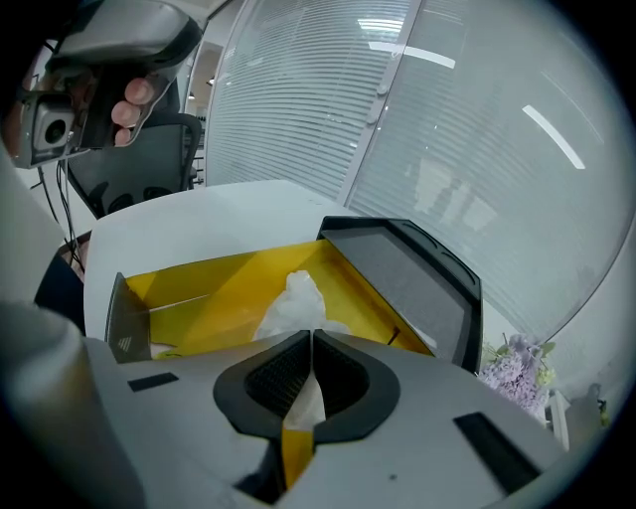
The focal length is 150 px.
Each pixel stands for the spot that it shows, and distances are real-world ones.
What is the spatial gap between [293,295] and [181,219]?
0.836ft

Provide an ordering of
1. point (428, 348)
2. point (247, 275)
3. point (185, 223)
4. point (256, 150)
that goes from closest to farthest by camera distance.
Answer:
point (428, 348) < point (247, 275) < point (185, 223) < point (256, 150)

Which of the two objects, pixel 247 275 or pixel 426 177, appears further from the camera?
pixel 426 177

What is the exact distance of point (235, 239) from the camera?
0.216 meters

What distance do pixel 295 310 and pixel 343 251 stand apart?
8.4 cm

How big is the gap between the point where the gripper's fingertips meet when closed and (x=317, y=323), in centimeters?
1.0

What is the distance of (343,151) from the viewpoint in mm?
414

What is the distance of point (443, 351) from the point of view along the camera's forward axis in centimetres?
9.8

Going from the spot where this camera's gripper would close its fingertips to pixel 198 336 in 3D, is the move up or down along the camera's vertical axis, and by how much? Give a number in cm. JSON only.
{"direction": "down", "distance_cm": 2.1}

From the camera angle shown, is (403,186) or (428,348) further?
(403,186)

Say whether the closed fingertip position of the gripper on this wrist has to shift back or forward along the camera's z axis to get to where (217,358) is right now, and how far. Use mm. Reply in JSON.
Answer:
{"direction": "back", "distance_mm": 49}

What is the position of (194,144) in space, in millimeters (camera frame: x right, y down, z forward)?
(-442, -397, 374)

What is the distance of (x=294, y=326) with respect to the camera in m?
0.110

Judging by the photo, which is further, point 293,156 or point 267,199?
point 293,156

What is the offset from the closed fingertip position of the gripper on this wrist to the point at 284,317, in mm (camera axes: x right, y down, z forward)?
(-19, -3, 8)

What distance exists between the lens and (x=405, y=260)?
18.8cm

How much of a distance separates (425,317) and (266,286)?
0.173 metres

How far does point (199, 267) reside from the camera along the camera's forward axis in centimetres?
11.1

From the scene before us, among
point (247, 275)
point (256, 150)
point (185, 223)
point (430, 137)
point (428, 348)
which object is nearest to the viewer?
point (428, 348)

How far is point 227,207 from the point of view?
279 millimetres

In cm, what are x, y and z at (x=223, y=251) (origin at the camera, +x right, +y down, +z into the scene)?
(-13.2, -0.6, 19.1)

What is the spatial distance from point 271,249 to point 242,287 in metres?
0.052

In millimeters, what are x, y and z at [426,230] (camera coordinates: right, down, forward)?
(315, -72, 374)

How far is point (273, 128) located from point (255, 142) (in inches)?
4.90

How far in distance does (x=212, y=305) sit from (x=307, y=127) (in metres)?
0.584

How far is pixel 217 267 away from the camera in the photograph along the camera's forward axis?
12.1 cm

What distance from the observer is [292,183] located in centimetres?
52.0
